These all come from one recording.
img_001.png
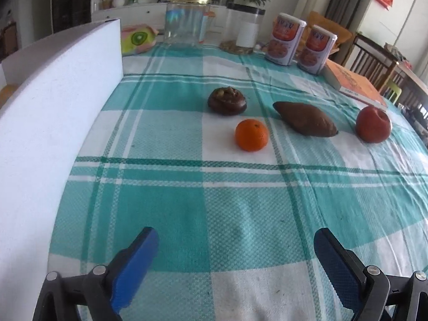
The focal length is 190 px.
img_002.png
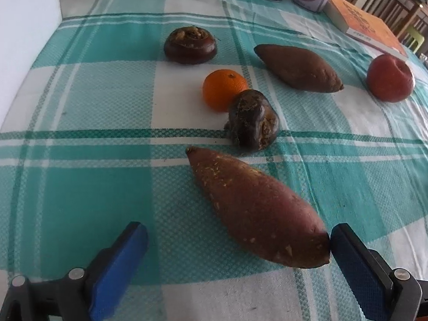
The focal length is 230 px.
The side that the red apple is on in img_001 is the right.
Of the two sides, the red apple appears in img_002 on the right.
